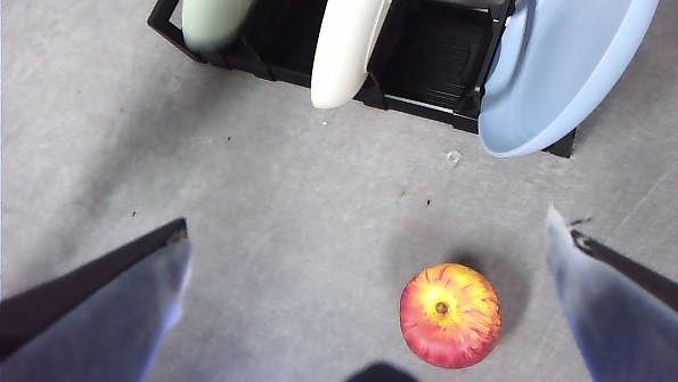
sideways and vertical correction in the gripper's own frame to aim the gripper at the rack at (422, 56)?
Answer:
It's 4.7 cm to the right and 3.4 cm down in the gripper's frame.
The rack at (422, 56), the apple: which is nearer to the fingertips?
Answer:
The apple is the nearer one.
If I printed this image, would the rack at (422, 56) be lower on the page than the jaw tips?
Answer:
No.
